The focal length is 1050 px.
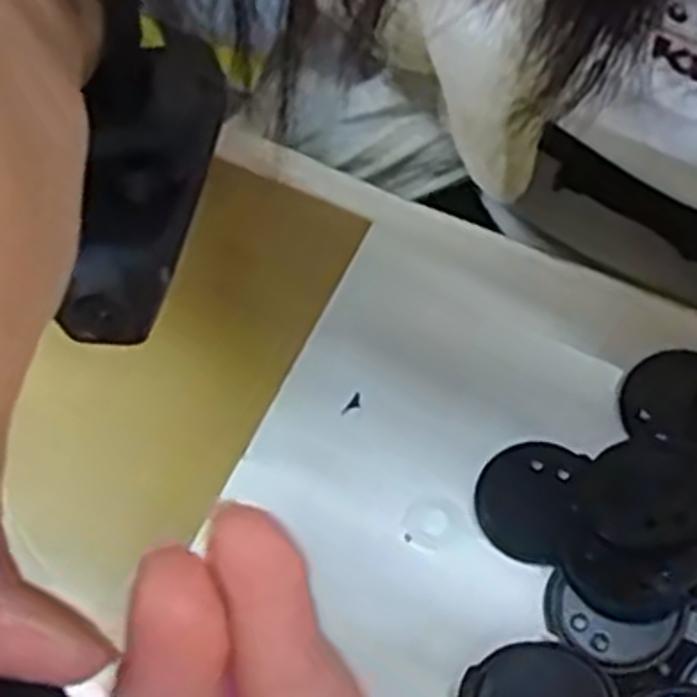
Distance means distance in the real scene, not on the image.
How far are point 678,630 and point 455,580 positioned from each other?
2.00 inches

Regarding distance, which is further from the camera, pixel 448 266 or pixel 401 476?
pixel 448 266

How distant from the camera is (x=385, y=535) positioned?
0.248 meters

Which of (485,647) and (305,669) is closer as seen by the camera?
(305,669)

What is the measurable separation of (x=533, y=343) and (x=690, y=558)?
0.068 metres

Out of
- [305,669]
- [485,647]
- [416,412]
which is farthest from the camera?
[416,412]

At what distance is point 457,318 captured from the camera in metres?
0.272

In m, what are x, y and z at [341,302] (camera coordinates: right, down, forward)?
(-0.002, -0.012, 0.274)

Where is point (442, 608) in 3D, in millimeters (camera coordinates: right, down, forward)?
(22, 61, 239)

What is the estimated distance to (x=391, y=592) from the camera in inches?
9.53

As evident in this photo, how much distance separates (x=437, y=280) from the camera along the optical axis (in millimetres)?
277

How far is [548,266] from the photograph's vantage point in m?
0.280

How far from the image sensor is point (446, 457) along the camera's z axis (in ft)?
0.838

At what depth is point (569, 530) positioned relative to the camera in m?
0.238

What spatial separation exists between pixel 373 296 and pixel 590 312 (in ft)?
0.184

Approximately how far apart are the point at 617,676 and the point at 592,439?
0.057m

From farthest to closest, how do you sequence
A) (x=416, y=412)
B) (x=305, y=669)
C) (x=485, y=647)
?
(x=416, y=412), (x=485, y=647), (x=305, y=669)

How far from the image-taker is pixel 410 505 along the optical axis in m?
0.251

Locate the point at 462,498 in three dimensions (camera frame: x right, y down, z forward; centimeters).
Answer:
(2.8, 3.6, 25.0)

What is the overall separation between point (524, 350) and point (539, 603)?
66mm

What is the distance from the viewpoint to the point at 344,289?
275mm

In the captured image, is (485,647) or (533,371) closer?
(485,647)

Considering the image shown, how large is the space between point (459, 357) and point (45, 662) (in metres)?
0.184
